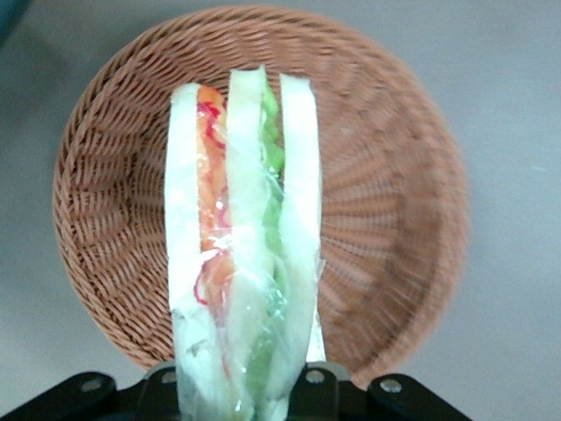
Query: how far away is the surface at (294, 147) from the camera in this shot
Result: 122 mm.
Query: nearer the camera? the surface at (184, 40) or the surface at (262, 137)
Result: The surface at (262, 137).
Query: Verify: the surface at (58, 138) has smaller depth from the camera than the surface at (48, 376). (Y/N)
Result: Y.
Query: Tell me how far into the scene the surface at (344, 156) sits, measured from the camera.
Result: 329 mm.
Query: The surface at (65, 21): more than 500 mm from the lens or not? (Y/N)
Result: N.
